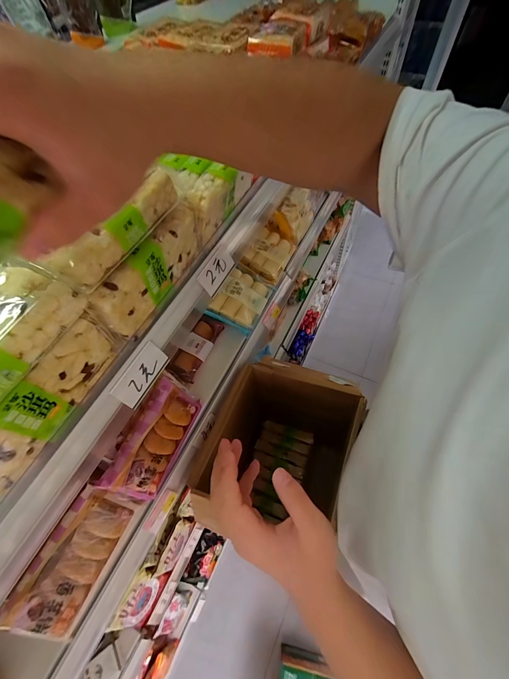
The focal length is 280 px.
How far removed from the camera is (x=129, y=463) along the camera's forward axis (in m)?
0.446

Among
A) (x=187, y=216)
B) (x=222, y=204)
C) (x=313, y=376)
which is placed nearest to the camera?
(x=187, y=216)

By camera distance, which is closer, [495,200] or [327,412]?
[495,200]

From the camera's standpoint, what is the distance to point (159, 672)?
0.906m

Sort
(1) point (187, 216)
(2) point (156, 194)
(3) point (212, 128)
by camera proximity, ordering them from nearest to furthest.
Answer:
1. (3) point (212, 128)
2. (2) point (156, 194)
3. (1) point (187, 216)

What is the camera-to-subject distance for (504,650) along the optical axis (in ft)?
0.540

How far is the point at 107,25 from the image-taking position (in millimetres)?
679

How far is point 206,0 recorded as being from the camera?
82.3 cm

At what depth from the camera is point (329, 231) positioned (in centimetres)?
130.0

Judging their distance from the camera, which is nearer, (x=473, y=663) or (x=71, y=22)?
(x=473, y=663)

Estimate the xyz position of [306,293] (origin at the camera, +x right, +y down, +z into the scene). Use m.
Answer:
(0.222, -0.198, 1.206)

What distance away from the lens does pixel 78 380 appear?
0.854 feet

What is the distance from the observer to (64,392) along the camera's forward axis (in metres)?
0.253

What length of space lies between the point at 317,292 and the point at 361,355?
465 millimetres

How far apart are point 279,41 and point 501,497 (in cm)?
59.1

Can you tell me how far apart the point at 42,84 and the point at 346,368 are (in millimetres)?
1705

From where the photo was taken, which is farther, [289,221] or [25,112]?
[289,221]

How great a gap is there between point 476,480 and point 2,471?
349mm

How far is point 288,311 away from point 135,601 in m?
0.972

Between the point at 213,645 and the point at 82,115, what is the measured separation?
1.576m

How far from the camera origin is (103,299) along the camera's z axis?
25.0 cm

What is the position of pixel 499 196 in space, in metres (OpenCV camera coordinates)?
(0.190, -0.111, 0.219)

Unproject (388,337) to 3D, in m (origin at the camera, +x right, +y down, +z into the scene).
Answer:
(0.792, -0.009, 1.666)
